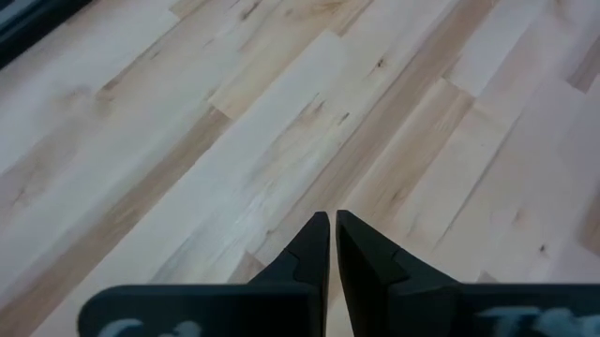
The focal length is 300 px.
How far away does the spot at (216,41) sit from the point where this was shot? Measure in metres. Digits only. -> 0.329
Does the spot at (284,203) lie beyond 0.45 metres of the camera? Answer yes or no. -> no
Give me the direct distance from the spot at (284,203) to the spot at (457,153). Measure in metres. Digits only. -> 0.175
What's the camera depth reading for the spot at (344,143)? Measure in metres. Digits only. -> 0.296
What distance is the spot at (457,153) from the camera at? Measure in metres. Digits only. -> 0.295
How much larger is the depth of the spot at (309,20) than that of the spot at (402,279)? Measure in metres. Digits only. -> 0.281
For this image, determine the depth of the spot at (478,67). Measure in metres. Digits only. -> 0.325
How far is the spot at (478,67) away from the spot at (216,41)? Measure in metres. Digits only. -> 0.286
